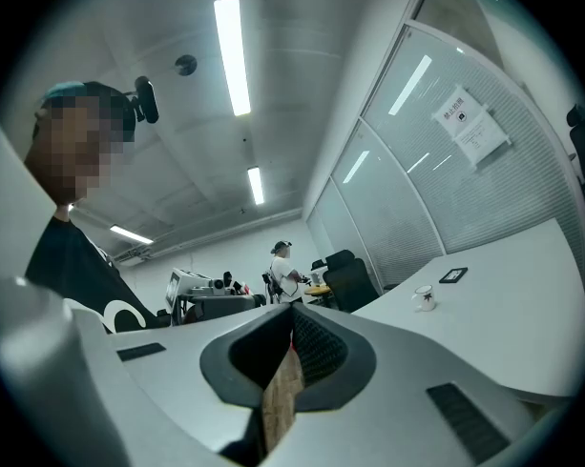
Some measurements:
Say the depth of the surface at column 201, row 292. Report lengths in m.
0.20 metres
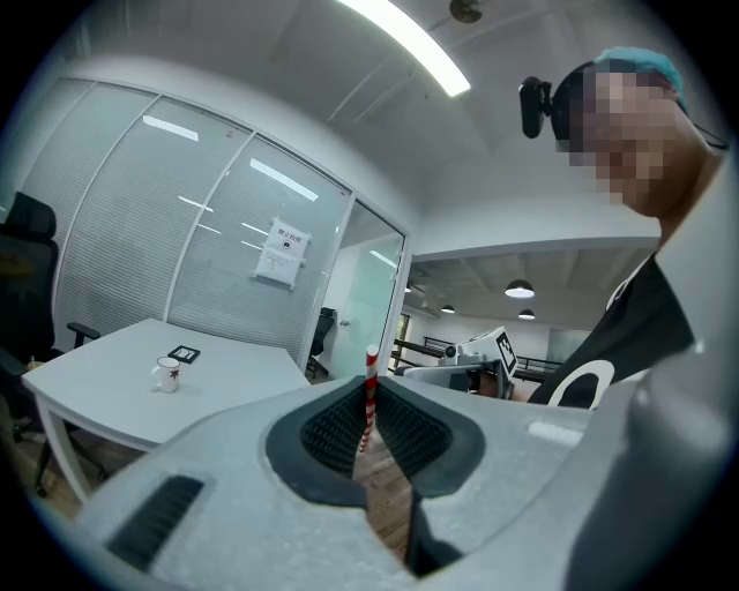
Say the depth of the surface at column 420, row 218. Report lengths in m.
2.43 metres
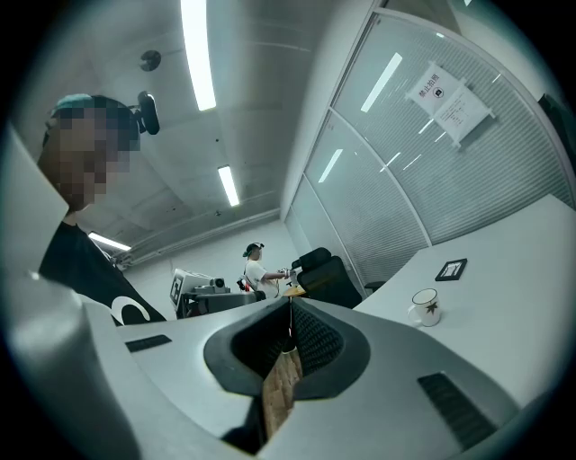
Say the depth of the surface at column 172, row 245. Report lengths in m.
3.01 metres
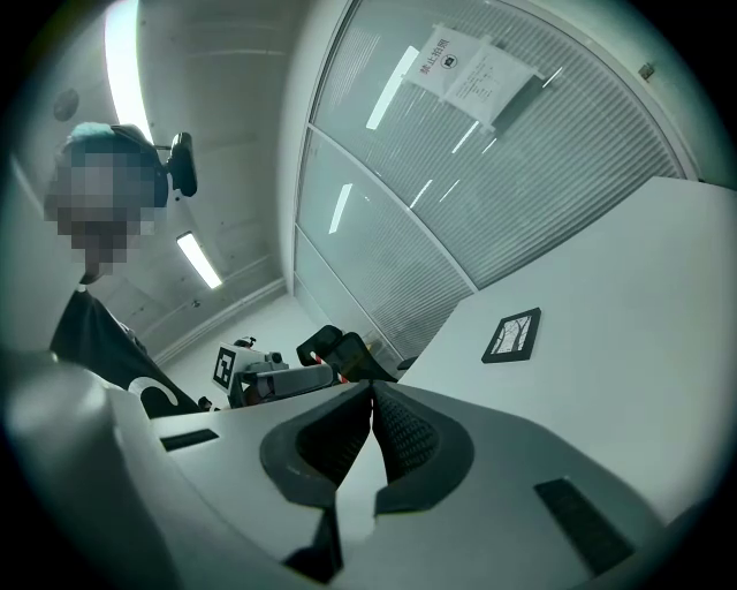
Say the depth of the surface at column 317, row 207. Report lengths in m.
1.47 metres
